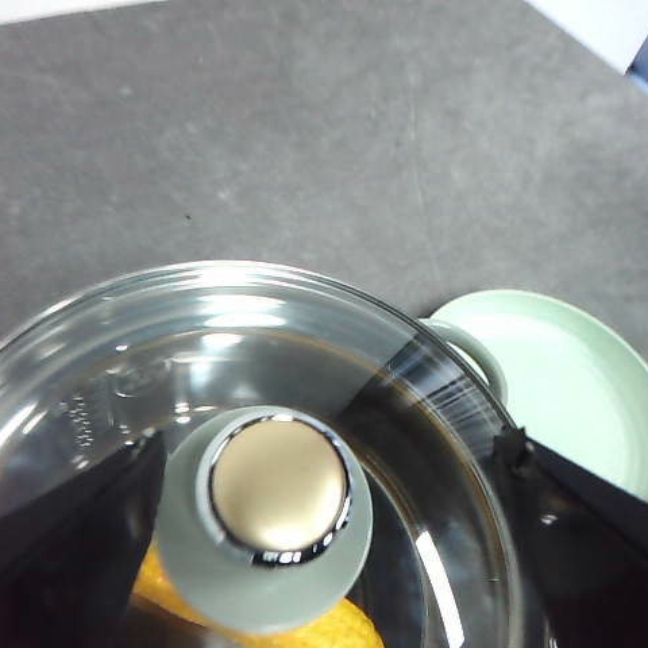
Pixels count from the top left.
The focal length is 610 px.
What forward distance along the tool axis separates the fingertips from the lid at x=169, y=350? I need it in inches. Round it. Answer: 6 inches
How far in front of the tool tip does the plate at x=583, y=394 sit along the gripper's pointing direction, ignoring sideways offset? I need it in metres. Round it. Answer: 0.31 metres
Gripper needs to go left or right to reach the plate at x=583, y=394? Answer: right
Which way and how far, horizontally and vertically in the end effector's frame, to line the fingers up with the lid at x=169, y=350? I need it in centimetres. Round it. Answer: left by 7 centimetres and down by 4 centimetres
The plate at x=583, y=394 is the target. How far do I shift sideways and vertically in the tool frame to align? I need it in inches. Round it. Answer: right by 8 inches and down by 6 inches
